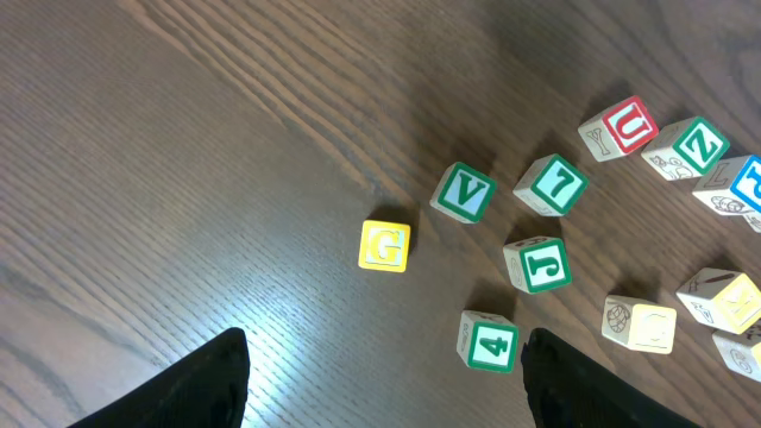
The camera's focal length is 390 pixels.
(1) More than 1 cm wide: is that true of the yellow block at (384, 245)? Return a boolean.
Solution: true
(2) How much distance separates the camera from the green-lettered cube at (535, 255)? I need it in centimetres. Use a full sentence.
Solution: The z-distance from the camera to the green-lettered cube at (535, 255) is 24.7 cm.
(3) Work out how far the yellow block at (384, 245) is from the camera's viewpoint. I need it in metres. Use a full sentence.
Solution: From the lens, the yellow block at (384, 245) is about 0.243 m away.
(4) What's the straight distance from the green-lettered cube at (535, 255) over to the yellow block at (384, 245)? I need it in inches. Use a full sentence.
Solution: The vector from the green-lettered cube at (535, 255) to the yellow block at (384, 245) has a length of 3.8 in.
